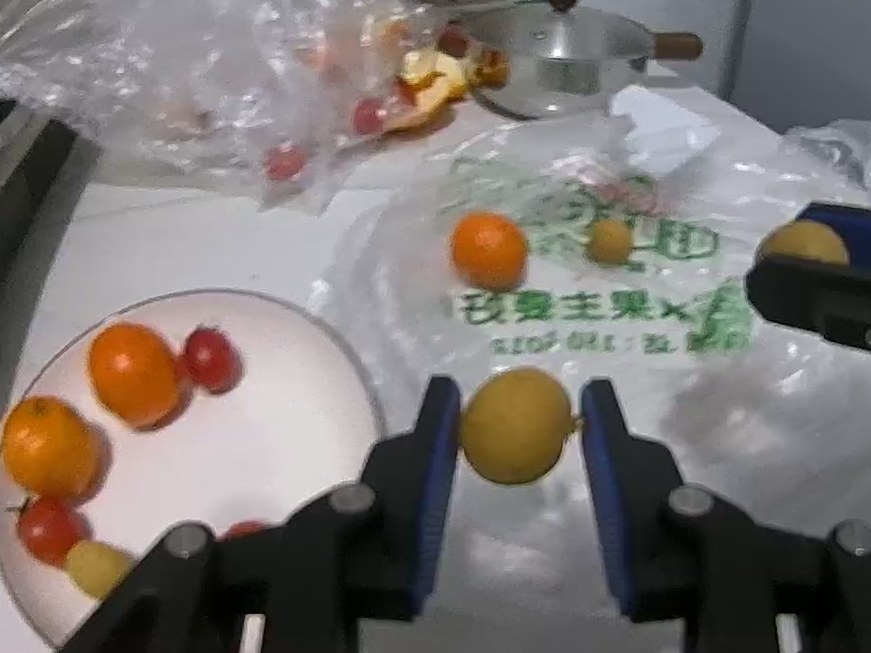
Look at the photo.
Operator: Seen from behind a backlit sign showing this photo, does the round yellow fruit at (517,422) appear to the right or left of the large orange at (136,373)?
Robot: Left.
Operator: Measuring each object's horizontal distance from the right edge of the image, which is closer, the small yellow fruit at (803,239) or the large orange at (136,373)?
Robot: The small yellow fruit.
Operator: If this photo were rotated 90 degrees counterclockwise, would the round yellow fruit at (517,422) end up above or below the small yellow fruit at (803,239)?
Robot: Below.
